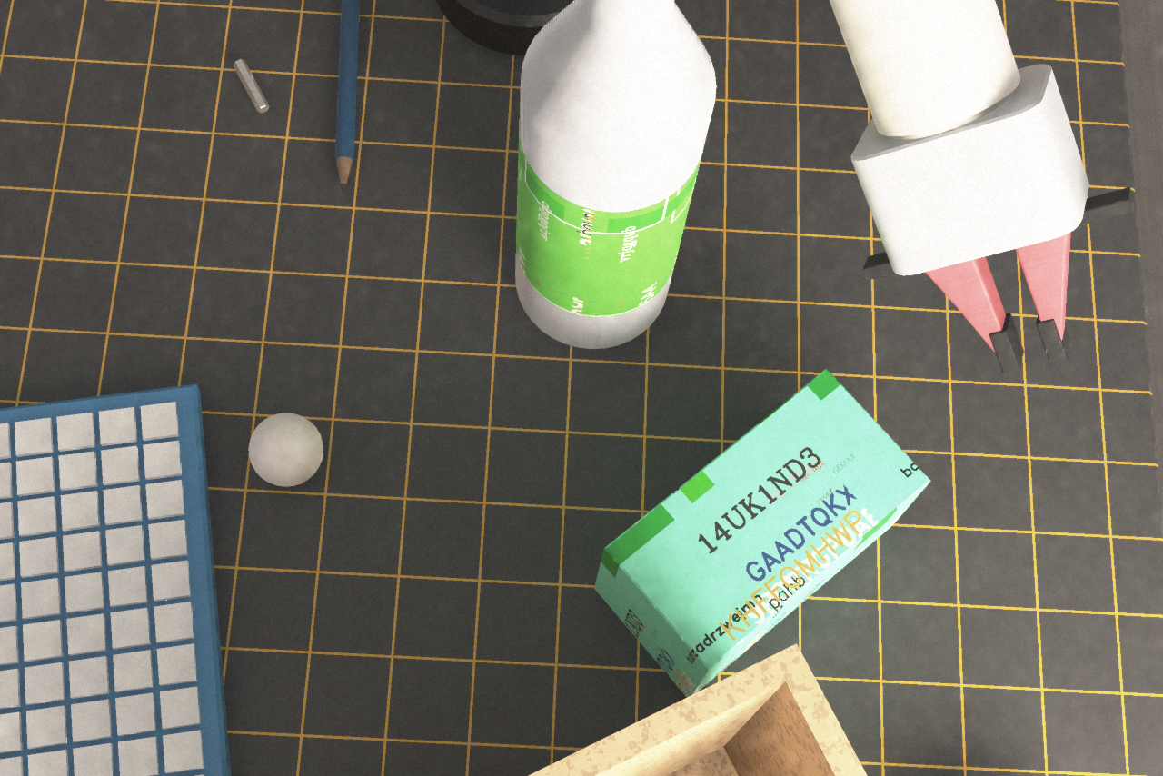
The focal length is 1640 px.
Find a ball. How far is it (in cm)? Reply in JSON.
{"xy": [285, 449], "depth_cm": 73.6}
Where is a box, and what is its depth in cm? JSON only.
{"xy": [757, 532], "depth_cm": 69.0}
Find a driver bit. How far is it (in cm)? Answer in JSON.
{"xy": [251, 85], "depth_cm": 82.9}
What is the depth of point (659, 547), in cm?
68.5
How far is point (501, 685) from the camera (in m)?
0.737
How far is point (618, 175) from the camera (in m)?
0.625
